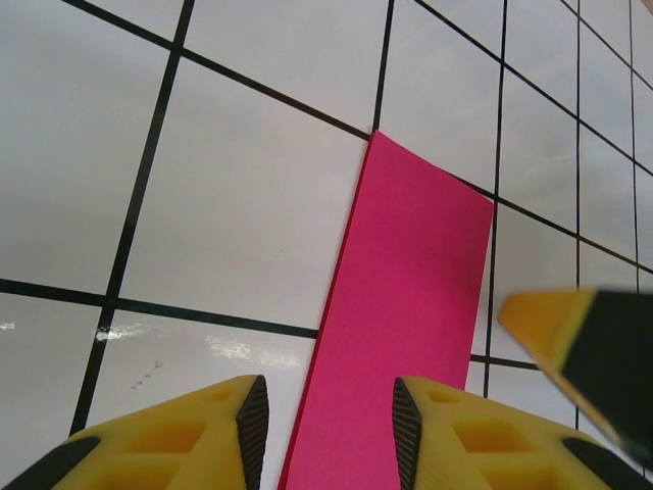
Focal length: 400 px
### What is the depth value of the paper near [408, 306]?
Maybe 205 millimeters.

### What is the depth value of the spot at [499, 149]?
Maybe 263 millimeters.

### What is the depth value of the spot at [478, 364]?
Maybe 229 millimeters.

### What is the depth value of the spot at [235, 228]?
Maybe 162 millimeters.

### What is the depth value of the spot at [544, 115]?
Maybe 299 millimeters.

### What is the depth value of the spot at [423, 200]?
Maybe 220 millimeters.

